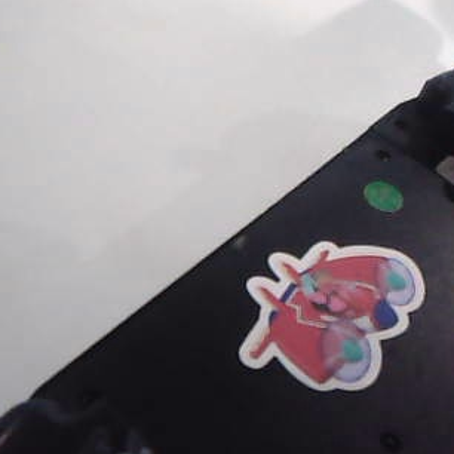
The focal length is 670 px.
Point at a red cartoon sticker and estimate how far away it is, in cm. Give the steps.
Pixel: (333, 303)
Endpoints: (260, 309), (408, 325)
Size in pixels = √((408 − 260)² + (325 − 309)²) = 149 px
True size ≈ 3.4 cm
Distance = focal length × true size / size in pixels = 670 × 3.4 / 149 = 15.3 cm
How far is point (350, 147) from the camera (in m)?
0.184
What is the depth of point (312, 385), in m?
0.137
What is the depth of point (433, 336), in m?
0.151
